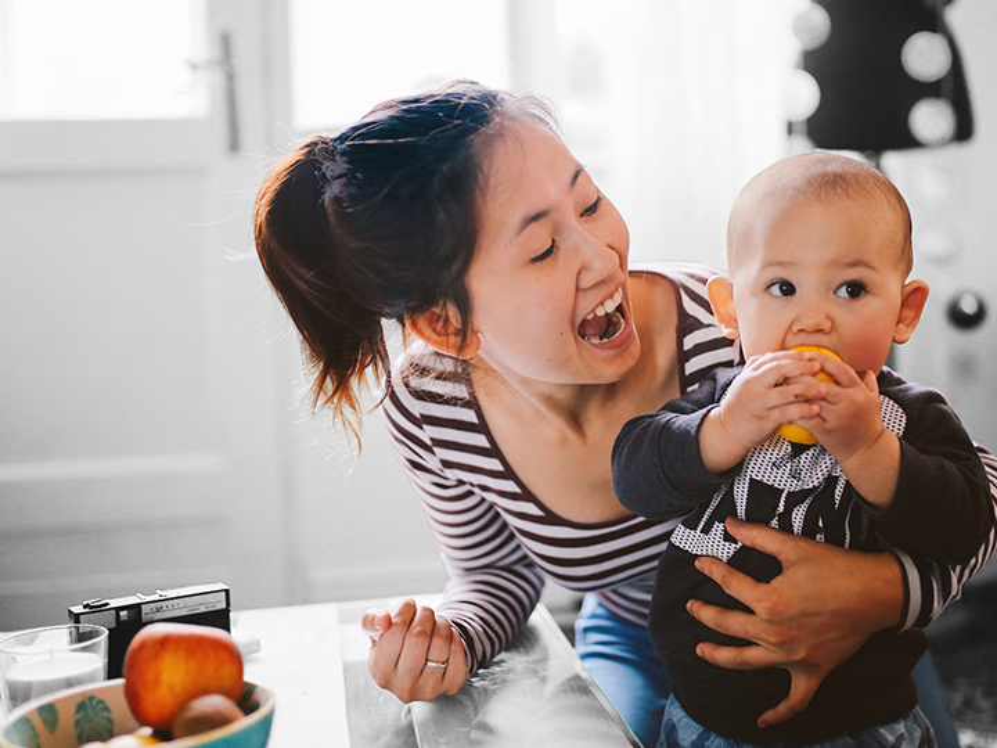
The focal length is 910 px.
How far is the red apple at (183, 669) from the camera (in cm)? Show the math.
Edge pixels: (123, 675), (243, 675)
True size ≈ 7.2 cm
Apparent size = 243 - 123 = 120 px
Distance = focal length × true size / apparent size = 910 × 7.2 / 120 = 54.6 cm
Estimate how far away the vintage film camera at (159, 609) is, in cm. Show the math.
Edge pixels: (69, 620), (230, 597)
True size ≈ 15.0 cm
Apparent size = √((230 - 69)² + (620 - 597)²) = 163 px
Distance = focal length × true size / apparent size = 910 × 15.0 / 163 = 83.7 cm
